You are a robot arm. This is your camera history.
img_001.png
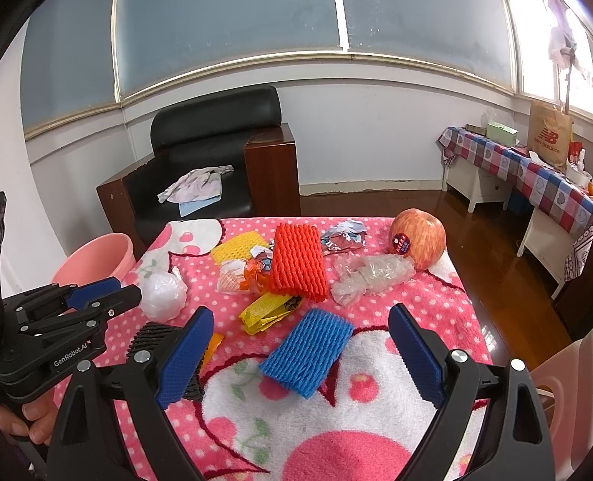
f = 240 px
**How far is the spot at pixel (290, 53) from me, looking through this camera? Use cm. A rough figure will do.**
109 centimetres

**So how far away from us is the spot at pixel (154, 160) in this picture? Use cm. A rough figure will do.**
101 centimetres

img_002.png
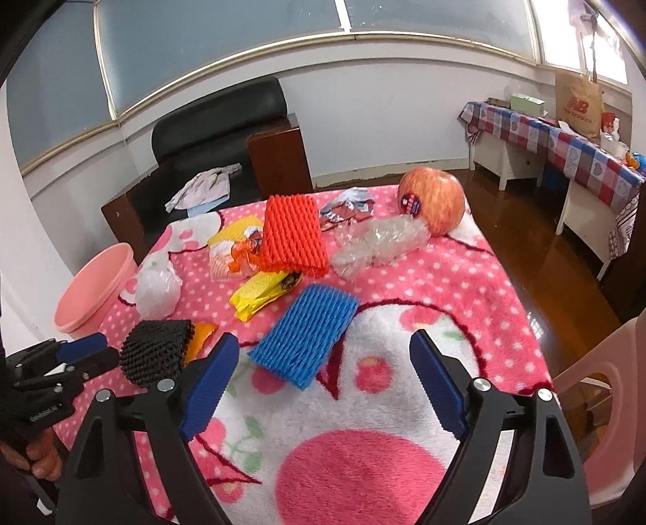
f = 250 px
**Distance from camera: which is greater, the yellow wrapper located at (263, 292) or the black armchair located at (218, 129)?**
The black armchair

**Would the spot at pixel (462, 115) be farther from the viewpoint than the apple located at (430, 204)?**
Yes

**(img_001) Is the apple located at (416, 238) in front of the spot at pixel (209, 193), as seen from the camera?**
Yes

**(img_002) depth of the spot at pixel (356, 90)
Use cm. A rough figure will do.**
121 centimetres

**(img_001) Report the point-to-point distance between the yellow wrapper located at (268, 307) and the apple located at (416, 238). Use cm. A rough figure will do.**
19 centimetres

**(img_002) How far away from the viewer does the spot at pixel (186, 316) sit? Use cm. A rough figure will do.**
24 centimetres

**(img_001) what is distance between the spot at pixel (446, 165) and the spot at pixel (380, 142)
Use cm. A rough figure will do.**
60 centimetres

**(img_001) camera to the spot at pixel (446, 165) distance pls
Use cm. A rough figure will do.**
151 centimetres

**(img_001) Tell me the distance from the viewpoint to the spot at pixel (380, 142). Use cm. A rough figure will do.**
147 centimetres

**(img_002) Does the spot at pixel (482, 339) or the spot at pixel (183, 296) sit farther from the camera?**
The spot at pixel (183, 296)

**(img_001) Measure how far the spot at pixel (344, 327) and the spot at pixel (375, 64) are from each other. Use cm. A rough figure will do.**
156 centimetres

